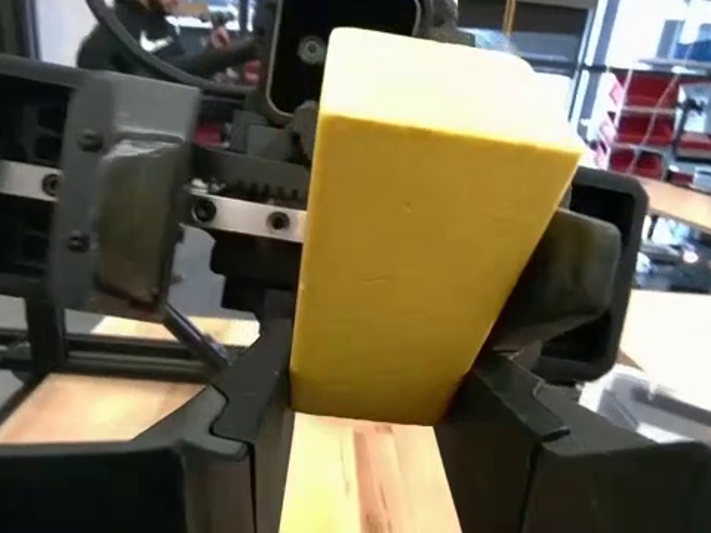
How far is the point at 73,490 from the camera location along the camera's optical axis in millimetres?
34

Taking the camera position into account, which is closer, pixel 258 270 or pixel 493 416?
pixel 493 416

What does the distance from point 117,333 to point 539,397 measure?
2.379 ft

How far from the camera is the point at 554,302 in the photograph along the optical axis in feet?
0.23

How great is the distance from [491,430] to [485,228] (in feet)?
0.10

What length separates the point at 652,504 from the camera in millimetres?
44

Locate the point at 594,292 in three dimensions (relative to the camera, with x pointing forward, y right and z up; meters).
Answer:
(0.068, 0.032, -0.003)

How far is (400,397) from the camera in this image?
91 mm

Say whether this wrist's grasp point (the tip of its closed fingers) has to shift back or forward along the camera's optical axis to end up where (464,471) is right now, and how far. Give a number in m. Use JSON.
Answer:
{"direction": "back", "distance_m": 0.025}

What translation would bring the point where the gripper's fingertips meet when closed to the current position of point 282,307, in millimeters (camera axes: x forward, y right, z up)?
(39, -26, 5)

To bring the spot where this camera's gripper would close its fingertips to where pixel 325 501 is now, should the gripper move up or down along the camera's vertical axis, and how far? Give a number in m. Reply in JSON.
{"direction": "down", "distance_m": 0.212}

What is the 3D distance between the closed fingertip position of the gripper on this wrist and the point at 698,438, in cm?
46.1

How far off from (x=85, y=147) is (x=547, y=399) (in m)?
0.12

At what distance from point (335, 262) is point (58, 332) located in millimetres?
650

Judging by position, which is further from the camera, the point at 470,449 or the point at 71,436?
the point at 71,436

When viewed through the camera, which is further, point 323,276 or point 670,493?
point 323,276

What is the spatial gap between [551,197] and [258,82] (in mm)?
125

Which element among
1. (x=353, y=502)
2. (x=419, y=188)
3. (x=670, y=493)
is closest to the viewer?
(x=670, y=493)

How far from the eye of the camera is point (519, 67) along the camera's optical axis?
0.246ft

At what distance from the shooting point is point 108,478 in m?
0.03

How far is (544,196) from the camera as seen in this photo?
0.06 metres

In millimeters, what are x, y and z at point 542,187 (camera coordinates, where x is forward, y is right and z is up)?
(62, 23, 10)

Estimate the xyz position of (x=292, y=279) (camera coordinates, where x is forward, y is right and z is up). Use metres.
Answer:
(0.149, -0.020, -0.004)

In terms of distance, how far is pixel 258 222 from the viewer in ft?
0.47

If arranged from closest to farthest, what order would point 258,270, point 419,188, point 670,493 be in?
point 670,493
point 419,188
point 258,270

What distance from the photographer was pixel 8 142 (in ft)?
0.45
